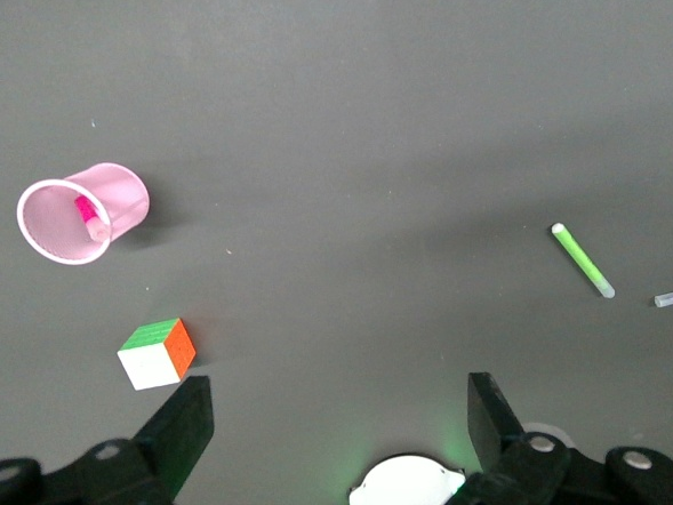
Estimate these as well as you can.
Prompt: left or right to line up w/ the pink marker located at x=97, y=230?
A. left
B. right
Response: A

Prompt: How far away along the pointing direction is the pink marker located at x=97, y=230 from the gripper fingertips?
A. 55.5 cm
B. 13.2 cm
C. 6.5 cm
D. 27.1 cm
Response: D

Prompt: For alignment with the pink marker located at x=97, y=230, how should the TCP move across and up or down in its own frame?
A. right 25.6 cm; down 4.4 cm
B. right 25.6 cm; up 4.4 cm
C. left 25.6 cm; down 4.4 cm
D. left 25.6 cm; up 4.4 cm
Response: D

